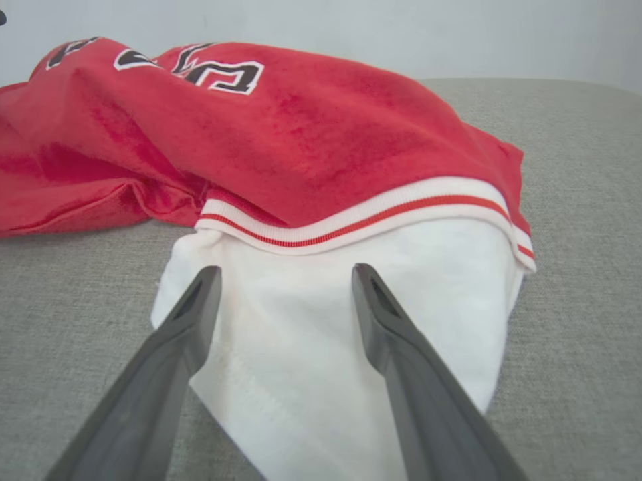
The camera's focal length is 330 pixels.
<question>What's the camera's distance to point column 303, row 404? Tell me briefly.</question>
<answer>In camera coordinates, point column 303, row 404 has a depth of 10.3 cm.</answer>
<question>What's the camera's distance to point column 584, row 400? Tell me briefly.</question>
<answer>In camera coordinates, point column 584, row 400 has a depth of 11.5 cm.</answer>
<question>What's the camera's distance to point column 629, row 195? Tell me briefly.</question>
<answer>In camera coordinates, point column 629, row 195 has a depth of 19.3 cm.</answer>
